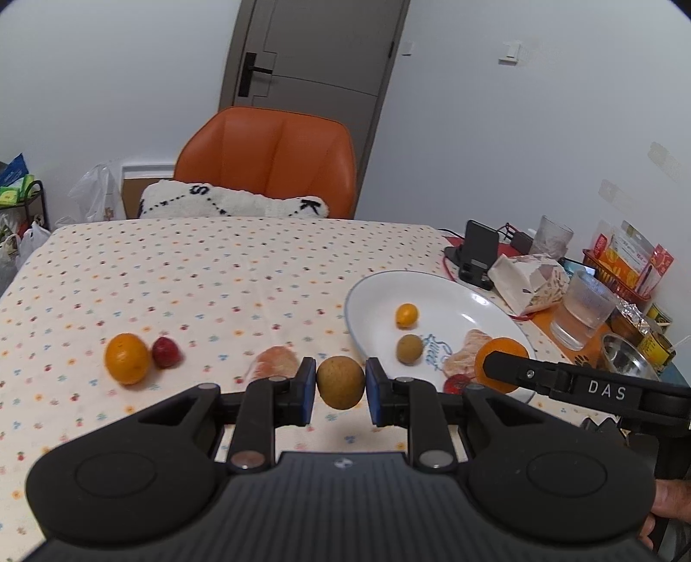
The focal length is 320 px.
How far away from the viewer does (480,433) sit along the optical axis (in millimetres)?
73

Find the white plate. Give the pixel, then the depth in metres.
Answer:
[448,298], 0.370 metres

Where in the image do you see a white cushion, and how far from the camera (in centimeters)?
[233, 203], 70.3 centimeters

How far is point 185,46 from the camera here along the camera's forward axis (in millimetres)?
1071

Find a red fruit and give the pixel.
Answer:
(457, 383)

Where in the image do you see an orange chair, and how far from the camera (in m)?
(272, 160), 0.788 m

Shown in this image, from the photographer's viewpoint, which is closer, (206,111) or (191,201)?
(191,201)

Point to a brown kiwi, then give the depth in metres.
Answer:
(339, 381), 0.134 metres

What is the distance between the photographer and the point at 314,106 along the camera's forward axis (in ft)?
4.945

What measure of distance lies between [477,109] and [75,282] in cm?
132.7

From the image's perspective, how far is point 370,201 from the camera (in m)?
1.809

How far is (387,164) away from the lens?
1.631 m

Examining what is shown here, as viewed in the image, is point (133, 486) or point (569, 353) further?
point (569, 353)

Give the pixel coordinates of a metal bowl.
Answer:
(626, 361)

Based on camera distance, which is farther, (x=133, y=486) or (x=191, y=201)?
(x=191, y=201)

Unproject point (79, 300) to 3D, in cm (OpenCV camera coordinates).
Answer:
(-27.9, 1.2, 25.5)

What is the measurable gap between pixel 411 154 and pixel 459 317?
4.274ft

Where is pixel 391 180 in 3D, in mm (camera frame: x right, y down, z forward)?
(252, -571, 1615)

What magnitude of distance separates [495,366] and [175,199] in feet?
2.419

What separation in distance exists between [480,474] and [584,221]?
38.29 inches

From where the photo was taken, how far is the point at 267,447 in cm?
6.5

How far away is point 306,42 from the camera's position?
1.271 m

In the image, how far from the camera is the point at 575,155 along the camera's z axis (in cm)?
71.2
